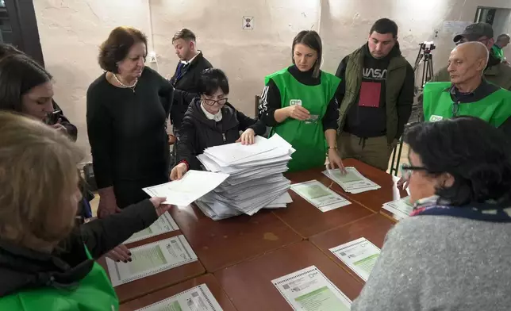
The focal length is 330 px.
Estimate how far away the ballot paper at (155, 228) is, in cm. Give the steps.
Opposite edges: (125, 243), (169, 213)
True size ≈ 20.7 cm
Apparent size = √((169 − 125)² + (243 − 213)²) = 53 px
Depth = focal length × true size / apparent size = 330 × 20.7 / 53 = 128.9 cm
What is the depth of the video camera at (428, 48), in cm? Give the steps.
Opposite edges: (419, 47), (435, 47)
True size ≈ 24.3 cm
Apparent size = 435 − 419 = 16 px
Depth = focal length × true size / apparent size = 330 × 24.3 / 16 = 501.2 cm
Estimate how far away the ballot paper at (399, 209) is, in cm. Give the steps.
Opposite edges: (382, 208), (410, 199)
True size ≈ 12.8 cm
Apparent size = √((410 − 382)² + (208 − 199)²) = 29 px
Depth = focal length × true size / apparent size = 330 × 12.8 / 29 = 145.7 cm
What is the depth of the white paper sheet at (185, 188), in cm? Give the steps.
Opposite edges: (142, 188), (229, 175)
True size ≈ 31.8 cm
Apparent size = √((229 − 142)² + (188 − 175)²) = 88 px
Depth = focal length × true size / apparent size = 330 × 31.8 / 88 = 119.2 cm
